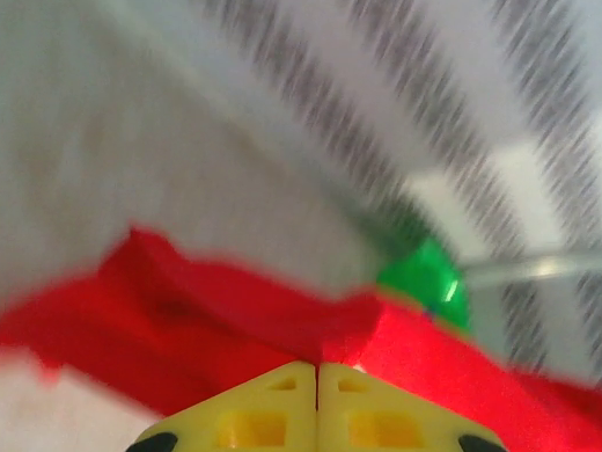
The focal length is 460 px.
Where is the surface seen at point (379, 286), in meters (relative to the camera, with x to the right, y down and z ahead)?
(0.139, 0.108, 0.808)

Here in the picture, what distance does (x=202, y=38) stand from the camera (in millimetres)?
528

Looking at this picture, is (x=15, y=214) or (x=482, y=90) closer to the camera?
(x=15, y=214)

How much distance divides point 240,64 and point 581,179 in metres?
0.536

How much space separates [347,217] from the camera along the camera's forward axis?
30.29 inches

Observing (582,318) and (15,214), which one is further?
(582,318)

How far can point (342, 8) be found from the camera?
0.482 meters

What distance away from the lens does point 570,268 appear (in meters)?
0.860

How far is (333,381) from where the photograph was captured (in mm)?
82

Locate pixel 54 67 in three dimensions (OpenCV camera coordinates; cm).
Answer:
(-20.0, -12.9, 37.1)

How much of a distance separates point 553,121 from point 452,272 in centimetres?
37.7

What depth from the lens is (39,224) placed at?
13.36 inches

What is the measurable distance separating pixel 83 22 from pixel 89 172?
5.40 inches

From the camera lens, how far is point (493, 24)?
478 millimetres

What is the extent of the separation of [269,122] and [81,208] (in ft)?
1.022

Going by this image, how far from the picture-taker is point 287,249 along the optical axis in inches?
23.72

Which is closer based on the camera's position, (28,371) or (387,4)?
(28,371)
